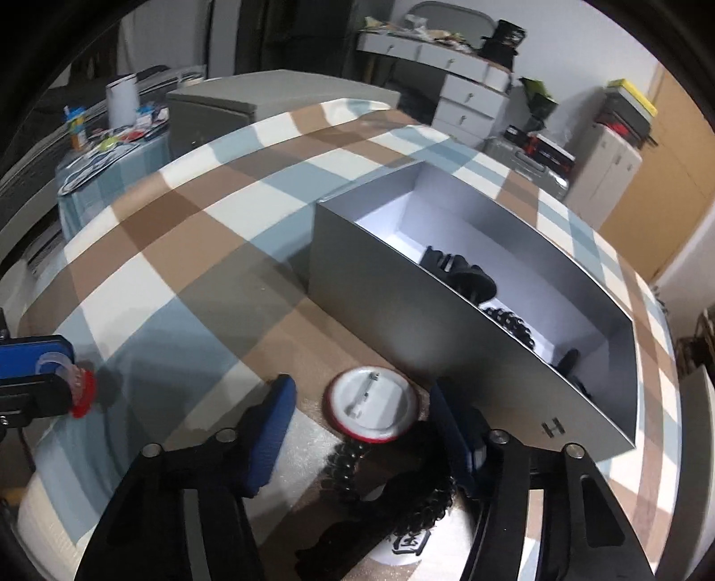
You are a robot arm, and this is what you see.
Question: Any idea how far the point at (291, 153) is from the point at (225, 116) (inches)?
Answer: Around 6.4 inches, point to point.

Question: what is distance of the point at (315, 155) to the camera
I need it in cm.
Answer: That's 27.0 centimeters.

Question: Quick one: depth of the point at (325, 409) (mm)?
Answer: Its depth is about 122 millimeters.

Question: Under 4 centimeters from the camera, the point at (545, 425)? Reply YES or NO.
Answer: NO

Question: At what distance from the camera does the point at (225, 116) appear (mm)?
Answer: 292 millimeters or so.

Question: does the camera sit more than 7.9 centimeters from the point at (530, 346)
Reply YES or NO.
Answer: YES

